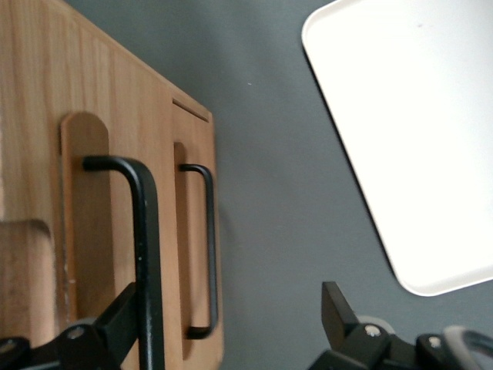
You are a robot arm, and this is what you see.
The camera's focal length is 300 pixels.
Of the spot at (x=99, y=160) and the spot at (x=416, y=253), the spot at (x=416, y=253) is lower.
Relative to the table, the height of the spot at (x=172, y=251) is 16.0 centimetres.
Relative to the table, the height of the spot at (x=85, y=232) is 26.1 centimetres.
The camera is 38.9 centimetres above the table.
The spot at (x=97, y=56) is 23.6 centimetres above the table.
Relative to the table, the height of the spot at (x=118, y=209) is 23.3 centimetres.
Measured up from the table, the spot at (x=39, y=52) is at 27.4 centimetres.
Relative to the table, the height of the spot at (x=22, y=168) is 28.7 centimetres.
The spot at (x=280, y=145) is 0.0 centimetres above the table.
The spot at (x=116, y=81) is 21.9 centimetres above the table.
